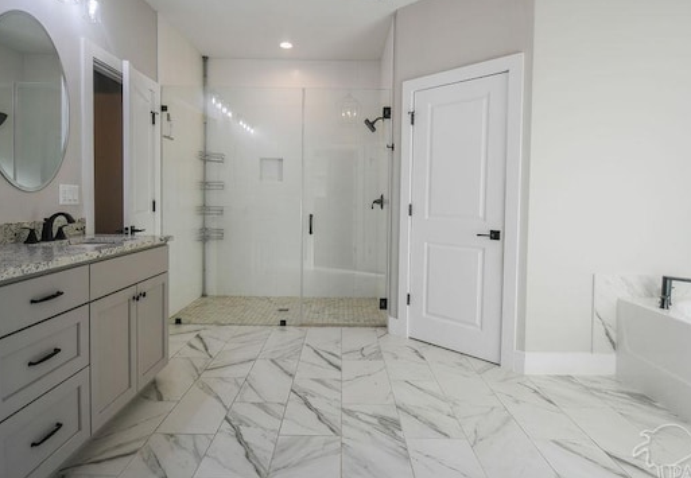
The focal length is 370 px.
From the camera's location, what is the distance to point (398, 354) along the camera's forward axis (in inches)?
107

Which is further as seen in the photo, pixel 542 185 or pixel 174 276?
pixel 174 276

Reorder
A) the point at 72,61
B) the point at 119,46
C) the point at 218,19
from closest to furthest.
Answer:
the point at 72,61, the point at 119,46, the point at 218,19

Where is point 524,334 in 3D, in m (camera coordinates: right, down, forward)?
(1.19, 0.63, 2.44)

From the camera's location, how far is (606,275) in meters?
2.38

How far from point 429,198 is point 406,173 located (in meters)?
0.29

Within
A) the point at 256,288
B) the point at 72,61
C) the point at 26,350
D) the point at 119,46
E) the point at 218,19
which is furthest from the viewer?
the point at 256,288

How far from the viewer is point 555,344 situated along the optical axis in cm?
243

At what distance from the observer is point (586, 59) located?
2.26m

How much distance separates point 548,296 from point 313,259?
2.22 metres

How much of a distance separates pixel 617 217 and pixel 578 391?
1.13 metres

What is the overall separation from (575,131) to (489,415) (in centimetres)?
182

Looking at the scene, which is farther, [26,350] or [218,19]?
[218,19]

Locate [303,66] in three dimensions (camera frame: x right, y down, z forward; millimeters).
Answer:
(-477, -1989, 4092)

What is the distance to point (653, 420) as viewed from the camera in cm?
194

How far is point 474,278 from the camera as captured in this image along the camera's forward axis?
2.64 metres

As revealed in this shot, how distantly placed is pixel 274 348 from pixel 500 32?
9.09ft

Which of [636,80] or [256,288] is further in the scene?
[256,288]

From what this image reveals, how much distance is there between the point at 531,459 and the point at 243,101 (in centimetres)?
374

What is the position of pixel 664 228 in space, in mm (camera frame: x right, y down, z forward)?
(2088, -75, 2343)

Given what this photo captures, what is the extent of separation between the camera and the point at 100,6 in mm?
2328

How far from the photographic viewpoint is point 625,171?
2.32 metres

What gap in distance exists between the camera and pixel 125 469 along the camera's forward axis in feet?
5.13
